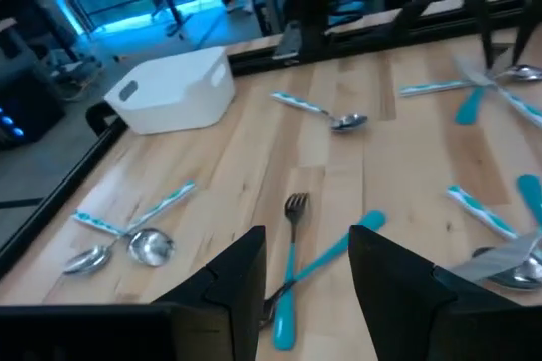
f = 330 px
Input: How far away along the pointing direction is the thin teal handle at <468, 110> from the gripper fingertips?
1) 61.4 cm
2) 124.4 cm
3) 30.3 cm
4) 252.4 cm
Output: 3
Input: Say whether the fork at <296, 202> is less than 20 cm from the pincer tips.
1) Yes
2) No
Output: 2
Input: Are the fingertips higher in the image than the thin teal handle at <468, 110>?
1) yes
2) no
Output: 2
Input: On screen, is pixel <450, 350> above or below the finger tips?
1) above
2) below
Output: 2
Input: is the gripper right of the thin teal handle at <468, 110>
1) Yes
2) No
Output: 2
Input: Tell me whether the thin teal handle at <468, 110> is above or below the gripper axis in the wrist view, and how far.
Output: Up 0.5 cm.
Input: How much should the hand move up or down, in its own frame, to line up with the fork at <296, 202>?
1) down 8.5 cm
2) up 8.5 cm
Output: 1
